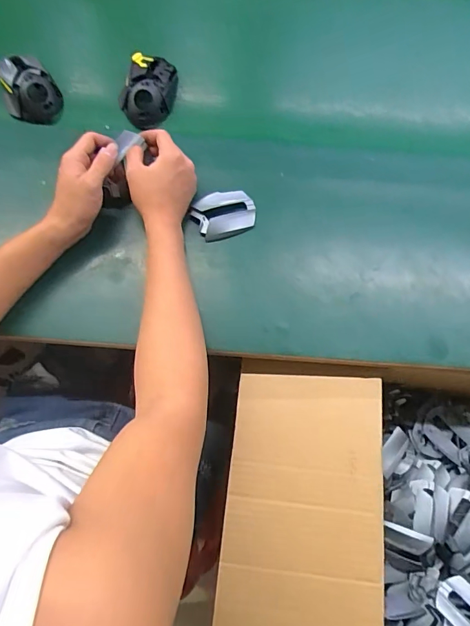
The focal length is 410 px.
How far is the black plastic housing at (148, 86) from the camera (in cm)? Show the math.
Edges: (159, 57), (138, 129)
Physical span ≈ 10.8 cm
Span in pixels = √((159 − 138)² + (129 − 57)²) = 75 px
Distance from the camera = focal length × physical span ÷ span in pixels = 410 × 10.8 ÷ 75 = 59.0 cm
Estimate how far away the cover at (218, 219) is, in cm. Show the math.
Edges: (190, 218), (251, 198)
Physical span ≈ 8.4 cm
Span in pixels = √((251 − 190)² + (218 − 198)²) = 64 px
Distance from the camera = focal length × physical span ÷ span in pixels = 410 × 8.4 ÷ 64 = 53.8 cm
